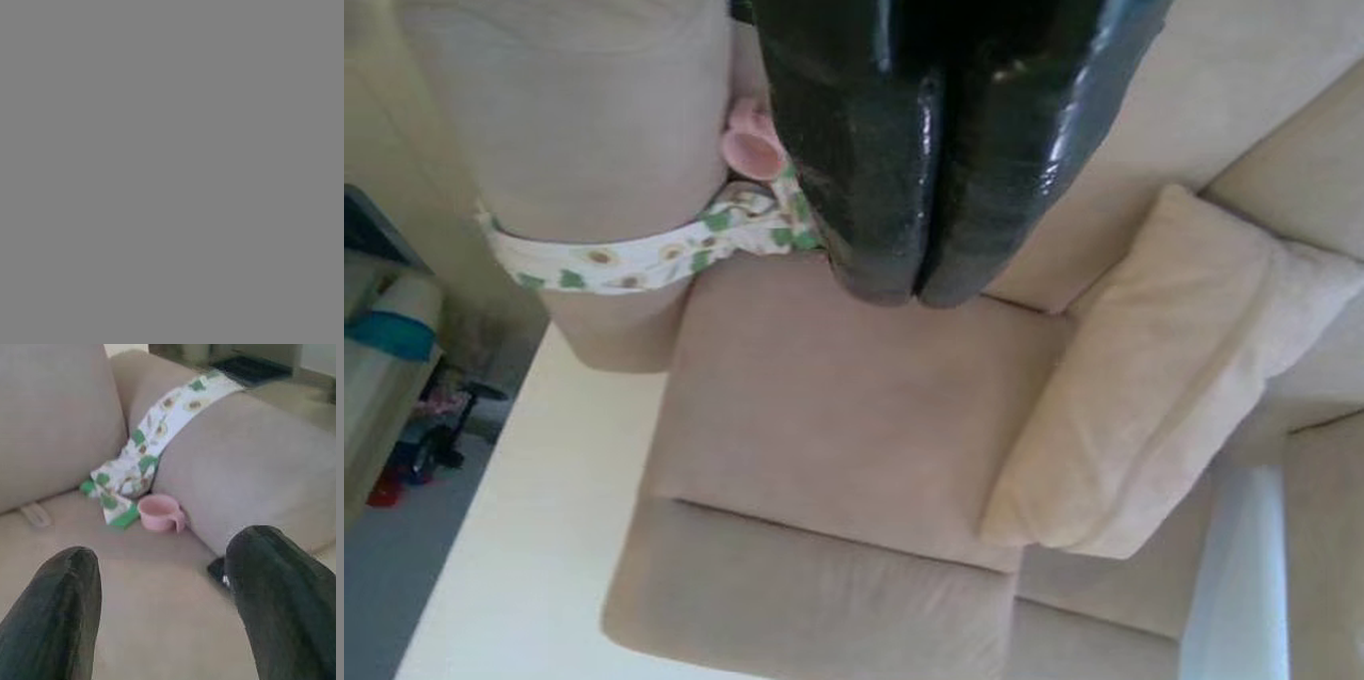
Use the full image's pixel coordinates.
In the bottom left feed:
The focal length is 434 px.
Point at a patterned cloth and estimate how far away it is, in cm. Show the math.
Location: (150, 449)
Edge pixels: (103, 508), (223, 373)
Apparent size = sqrt((223 - 103)^2 + (508 - 373)^2) = 181 px
Actual size ≈ 38.6 cm
Distance = focal length * actual size / apparent size = 434 * 38.6 / 181 = 92.6 cm
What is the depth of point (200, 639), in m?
0.626
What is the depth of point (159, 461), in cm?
86.7
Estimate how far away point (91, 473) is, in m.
0.954
